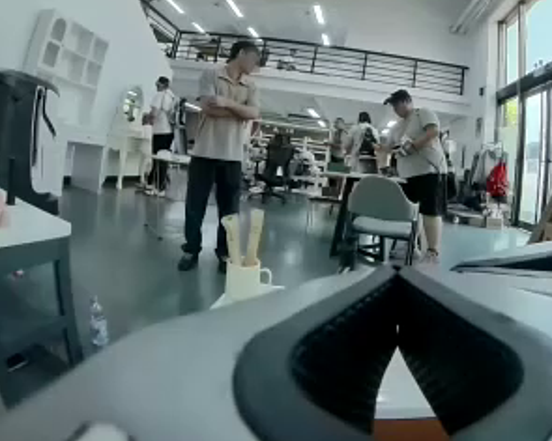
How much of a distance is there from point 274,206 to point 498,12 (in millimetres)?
5902

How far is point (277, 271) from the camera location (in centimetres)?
225.5

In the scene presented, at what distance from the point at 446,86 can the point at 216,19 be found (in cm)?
729.7

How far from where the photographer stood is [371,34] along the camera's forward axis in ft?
18.430

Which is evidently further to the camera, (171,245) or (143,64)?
(143,64)

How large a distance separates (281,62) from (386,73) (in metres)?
2.690

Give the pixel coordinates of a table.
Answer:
[10,238]

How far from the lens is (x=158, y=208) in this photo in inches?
141.50

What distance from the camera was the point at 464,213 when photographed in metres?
4.165

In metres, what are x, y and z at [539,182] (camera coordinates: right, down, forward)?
(3.843, -0.314, 3.012)

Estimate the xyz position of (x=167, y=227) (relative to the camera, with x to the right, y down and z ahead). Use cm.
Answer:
(-106.1, 9.1, 300.9)

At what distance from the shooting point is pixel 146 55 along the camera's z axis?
14.679 ft

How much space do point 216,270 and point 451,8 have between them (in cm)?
762.8

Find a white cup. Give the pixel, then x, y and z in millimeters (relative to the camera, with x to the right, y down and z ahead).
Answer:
(240,273), at (-89, 132, 766)

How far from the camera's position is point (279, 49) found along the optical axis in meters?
6.651

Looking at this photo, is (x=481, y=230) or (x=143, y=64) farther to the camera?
(x=143, y=64)

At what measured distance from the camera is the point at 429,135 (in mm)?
2000

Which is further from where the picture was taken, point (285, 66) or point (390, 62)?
point (285, 66)

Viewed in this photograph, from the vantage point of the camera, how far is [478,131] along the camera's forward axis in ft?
15.312
